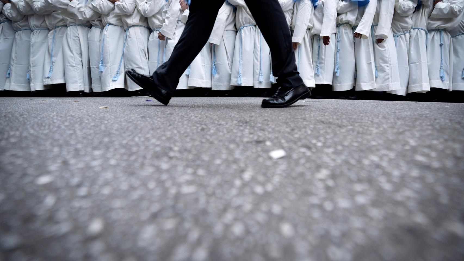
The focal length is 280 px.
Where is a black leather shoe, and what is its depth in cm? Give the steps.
Pixel: (286, 97)
Edges: (261, 105), (309, 89)
Span in pixels = sqrt((309 - 261)^2 + (105 - 89)^2) = 51 px
True span: about 27.7 cm
Depth = focal length * true span / span in pixels = 280 * 27.7 / 51 = 152.1 cm
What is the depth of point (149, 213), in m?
0.569
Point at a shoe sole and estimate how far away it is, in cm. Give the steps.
Pixel: (288, 103)
Edges: (262, 107), (310, 94)
Span in pixels = sqrt((310 - 262)^2 + (107 - 94)^2) = 50 px
True span: about 28.5 cm
Depth = focal length * true span / span in pixels = 280 * 28.5 / 50 = 159.6 cm
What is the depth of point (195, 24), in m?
1.494
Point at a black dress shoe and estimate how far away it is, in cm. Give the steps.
Pixel: (149, 86)
Edges: (126, 70), (169, 100)
Span in pixels = sqrt((169 - 126)^2 + (100 - 70)^2) = 52 px
True span: about 28.8 cm
Depth = focal length * true span / span in pixels = 280 * 28.8 / 52 = 155.1 cm
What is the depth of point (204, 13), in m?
1.486
